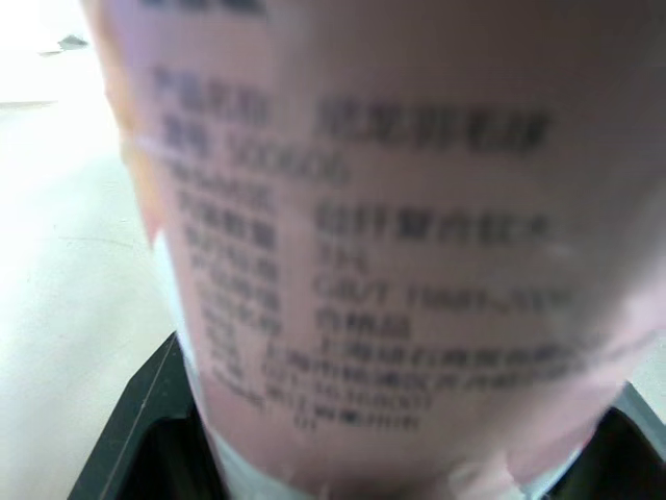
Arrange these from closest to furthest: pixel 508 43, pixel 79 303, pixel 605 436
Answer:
pixel 508 43 → pixel 605 436 → pixel 79 303

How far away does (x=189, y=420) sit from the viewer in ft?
0.197

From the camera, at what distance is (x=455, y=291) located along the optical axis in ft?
0.142

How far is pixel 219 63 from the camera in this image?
41 mm

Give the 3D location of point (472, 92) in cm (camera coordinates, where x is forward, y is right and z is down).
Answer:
(3.6, 1.2, -1.4)

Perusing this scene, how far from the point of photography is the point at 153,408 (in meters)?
0.061

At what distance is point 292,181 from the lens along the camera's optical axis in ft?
0.138

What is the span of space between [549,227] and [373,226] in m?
0.018

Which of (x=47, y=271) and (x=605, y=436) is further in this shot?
(x=47, y=271)

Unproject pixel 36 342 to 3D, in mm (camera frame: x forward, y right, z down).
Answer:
(104, -75, 24)

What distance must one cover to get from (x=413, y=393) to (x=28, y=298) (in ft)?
0.377

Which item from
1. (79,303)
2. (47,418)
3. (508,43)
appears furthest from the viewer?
(79,303)

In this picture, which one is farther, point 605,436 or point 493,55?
point 605,436

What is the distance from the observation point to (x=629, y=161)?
0.039 m

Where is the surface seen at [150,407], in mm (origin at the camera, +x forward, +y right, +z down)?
(61, -27, 24)

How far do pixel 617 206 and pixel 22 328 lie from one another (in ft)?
0.428

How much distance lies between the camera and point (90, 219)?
5.46 inches

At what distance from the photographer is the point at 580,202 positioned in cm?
4.0

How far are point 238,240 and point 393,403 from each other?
2.7cm

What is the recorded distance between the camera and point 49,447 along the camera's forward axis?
8.4 centimetres

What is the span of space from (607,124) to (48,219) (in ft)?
0.518

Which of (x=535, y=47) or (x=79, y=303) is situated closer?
(x=535, y=47)
